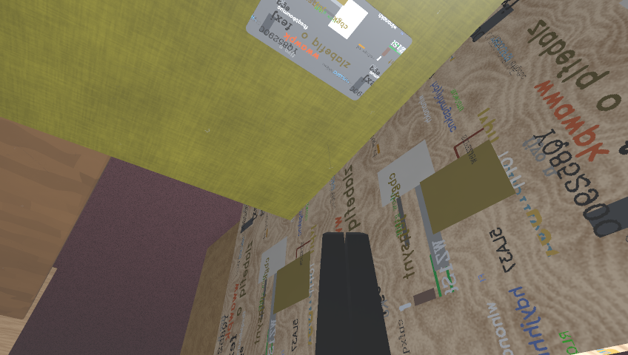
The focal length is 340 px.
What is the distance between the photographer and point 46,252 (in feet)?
1.315

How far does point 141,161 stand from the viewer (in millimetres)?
286

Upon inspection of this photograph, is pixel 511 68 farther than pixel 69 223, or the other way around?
pixel 511 68

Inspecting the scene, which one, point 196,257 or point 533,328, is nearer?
point 533,328

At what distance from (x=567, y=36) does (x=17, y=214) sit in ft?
2.077

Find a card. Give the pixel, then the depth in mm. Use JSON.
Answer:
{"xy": [331, 39], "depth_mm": 205}

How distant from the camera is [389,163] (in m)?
0.560

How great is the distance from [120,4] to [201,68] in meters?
0.053

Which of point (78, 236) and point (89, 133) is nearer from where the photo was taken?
point (89, 133)

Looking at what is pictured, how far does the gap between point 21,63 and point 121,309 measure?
2.454 metres

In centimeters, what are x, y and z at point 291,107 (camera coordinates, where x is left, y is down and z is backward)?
(1.6, -5.0, -24.3)

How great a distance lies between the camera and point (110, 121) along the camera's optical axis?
0.837ft

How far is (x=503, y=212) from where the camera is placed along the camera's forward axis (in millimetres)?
368

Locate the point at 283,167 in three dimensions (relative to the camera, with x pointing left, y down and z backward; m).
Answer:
(0.026, -0.008, -0.288)

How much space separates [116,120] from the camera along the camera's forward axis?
25.4 centimetres

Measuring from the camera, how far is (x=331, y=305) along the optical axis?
0.095m

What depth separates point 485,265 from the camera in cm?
35.7

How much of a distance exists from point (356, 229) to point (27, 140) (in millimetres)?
421
